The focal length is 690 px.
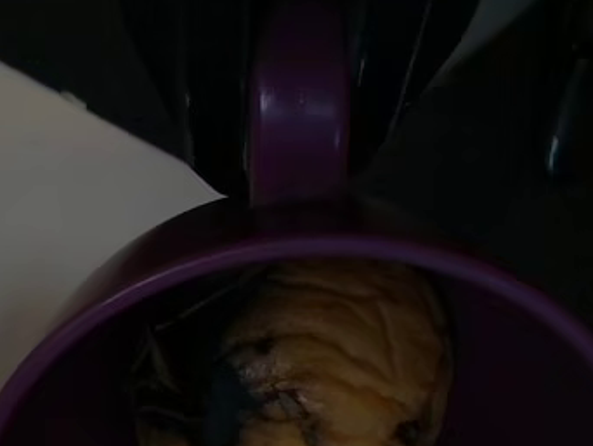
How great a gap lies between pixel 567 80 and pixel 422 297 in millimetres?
626

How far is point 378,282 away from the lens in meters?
0.124

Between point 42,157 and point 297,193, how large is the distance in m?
0.625

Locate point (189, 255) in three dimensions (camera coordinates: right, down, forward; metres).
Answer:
(-0.011, 0.003, 0.071)

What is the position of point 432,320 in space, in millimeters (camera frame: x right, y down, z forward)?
(25, 18, 129)

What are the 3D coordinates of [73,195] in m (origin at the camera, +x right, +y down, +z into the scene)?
(-0.218, -0.027, 0.656)

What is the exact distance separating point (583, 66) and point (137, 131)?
42.6 cm

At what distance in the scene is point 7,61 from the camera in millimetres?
647

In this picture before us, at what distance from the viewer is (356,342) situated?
0.122 m

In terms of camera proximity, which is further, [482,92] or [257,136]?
[482,92]

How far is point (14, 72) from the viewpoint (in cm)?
64.8

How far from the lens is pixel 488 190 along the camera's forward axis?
2.323 ft

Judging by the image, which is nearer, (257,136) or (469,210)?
(257,136)

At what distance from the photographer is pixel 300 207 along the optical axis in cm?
7.8

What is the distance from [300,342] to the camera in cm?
12.0

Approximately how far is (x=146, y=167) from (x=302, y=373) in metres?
0.571

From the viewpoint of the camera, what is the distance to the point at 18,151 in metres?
0.649

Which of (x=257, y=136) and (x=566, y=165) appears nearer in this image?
(x=257, y=136)

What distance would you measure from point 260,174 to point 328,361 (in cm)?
5.1

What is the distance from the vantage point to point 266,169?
3.15 inches

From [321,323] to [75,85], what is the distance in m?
0.597
